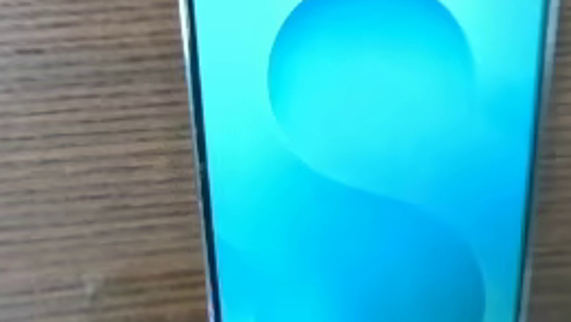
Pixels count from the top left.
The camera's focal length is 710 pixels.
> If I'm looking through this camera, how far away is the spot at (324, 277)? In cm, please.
15.4 centimetres.
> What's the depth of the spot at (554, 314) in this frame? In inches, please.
Estimated at 6.4 inches.
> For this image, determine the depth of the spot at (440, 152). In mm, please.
146 millimetres or so.
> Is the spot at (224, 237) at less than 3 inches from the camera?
no
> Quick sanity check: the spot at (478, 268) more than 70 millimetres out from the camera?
yes
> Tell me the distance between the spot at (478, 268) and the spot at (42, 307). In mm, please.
~96 millimetres
